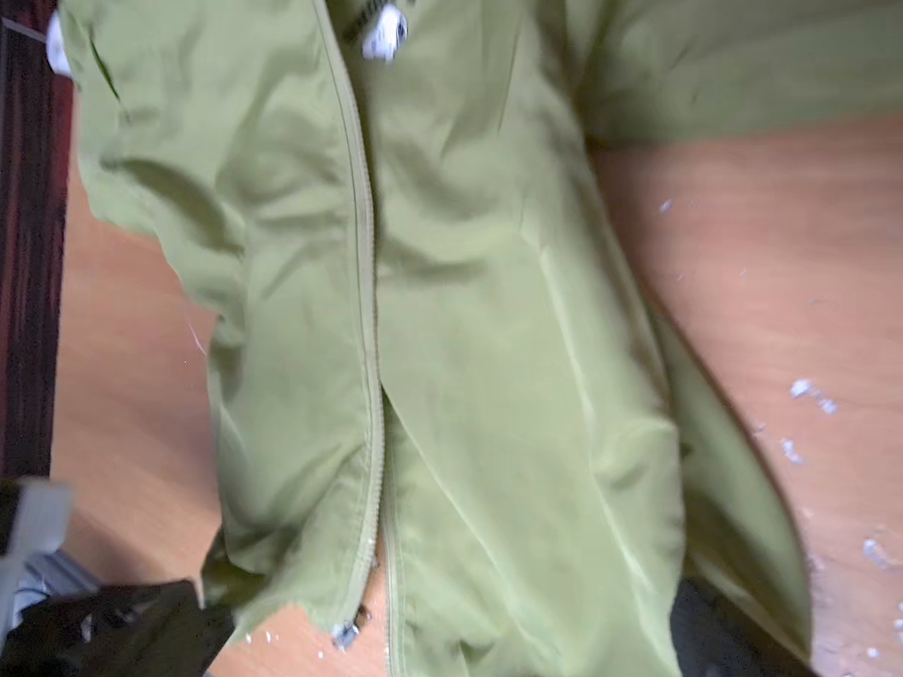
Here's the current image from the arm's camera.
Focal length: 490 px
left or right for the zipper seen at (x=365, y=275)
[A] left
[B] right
A
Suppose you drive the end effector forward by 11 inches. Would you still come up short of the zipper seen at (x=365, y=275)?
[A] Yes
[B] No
B
